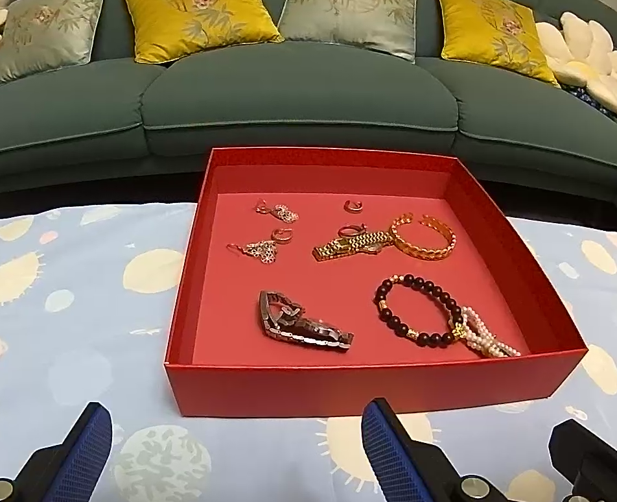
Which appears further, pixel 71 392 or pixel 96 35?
pixel 96 35

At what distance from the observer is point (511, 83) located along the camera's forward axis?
37.30 inches

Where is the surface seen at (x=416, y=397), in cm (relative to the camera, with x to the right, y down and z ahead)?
(6.0, 7.5, 19.9)

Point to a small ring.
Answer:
(353, 205)

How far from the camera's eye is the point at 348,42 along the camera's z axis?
107.9 centimetres

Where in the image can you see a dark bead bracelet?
(421, 310)

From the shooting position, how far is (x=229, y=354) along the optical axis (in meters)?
0.234

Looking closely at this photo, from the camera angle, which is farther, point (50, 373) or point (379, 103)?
point (379, 103)

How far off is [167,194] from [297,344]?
38.51 inches

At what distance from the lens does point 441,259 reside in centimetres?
32.5

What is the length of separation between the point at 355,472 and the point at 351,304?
4.75 inches

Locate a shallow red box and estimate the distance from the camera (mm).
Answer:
(372, 388), 189 mm

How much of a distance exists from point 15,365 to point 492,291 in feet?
1.175

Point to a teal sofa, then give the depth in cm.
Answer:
(301, 109), 80.0 cm

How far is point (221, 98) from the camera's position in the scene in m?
0.787

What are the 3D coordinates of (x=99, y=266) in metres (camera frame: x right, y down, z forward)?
(-0.165, 0.009, 0.289)

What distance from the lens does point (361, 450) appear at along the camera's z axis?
19.2cm

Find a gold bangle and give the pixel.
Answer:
(424, 237)

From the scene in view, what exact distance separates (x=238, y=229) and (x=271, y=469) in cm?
20.5

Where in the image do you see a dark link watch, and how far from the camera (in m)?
(304, 323), 0.242 m

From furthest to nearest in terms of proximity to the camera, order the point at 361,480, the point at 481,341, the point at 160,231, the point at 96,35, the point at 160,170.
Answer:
the point at 96,35 → the point at 160,170 → the point at 160,231 → the point at 481,341 → the point at 361,480

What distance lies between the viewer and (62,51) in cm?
92.7

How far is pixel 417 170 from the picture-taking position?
382 mm
